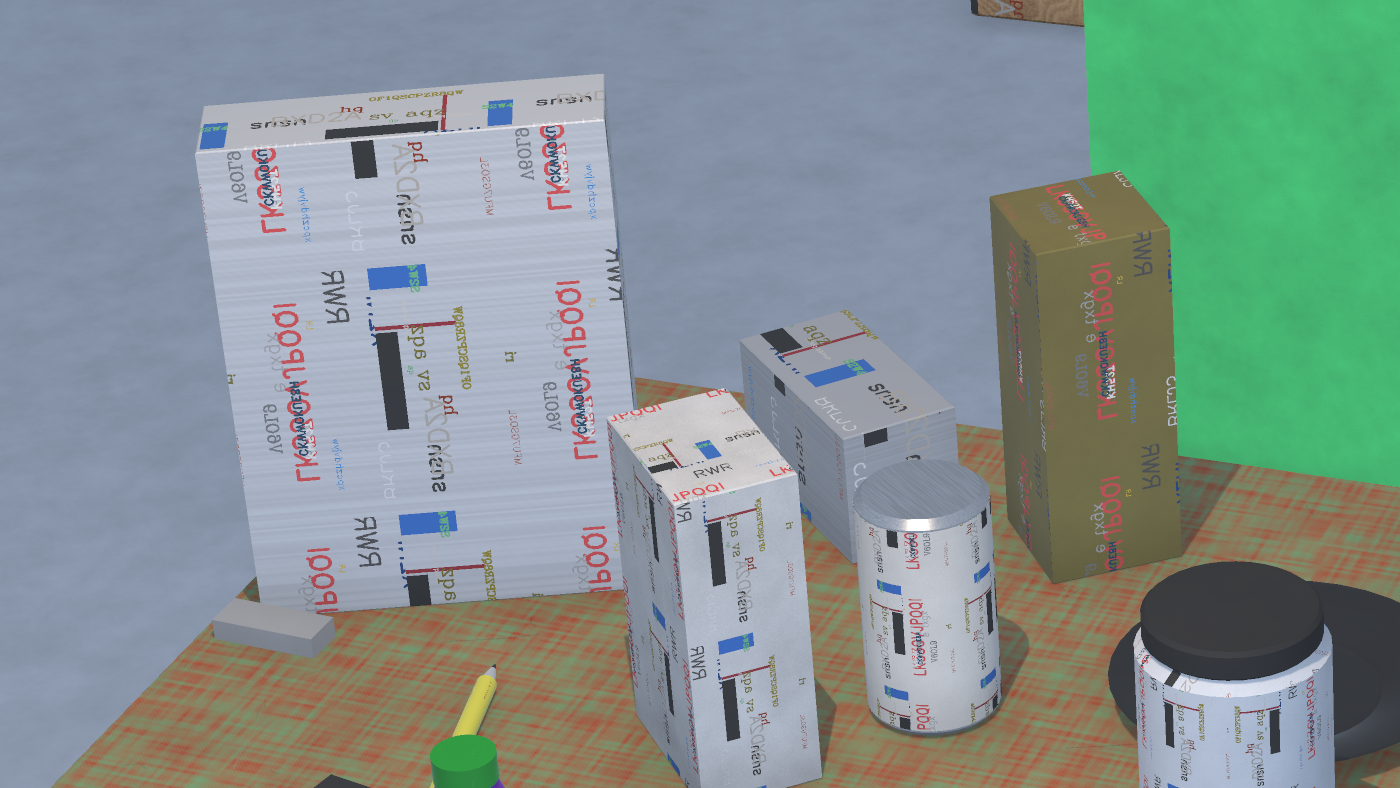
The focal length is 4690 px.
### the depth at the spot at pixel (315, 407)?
~2.37 metres

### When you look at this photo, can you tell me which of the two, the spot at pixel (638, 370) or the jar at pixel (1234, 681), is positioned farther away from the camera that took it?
The spot at pixel (638, 370)

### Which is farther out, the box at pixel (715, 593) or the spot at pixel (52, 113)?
The spot at pixel (52, 113)

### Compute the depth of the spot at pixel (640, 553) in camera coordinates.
~2.24 metres

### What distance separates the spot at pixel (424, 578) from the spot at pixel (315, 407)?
~0.11 metres

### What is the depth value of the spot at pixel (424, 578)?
~2.42 metres

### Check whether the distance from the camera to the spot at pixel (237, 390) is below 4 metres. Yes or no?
Yes

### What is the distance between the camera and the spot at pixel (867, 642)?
~2.28 metres

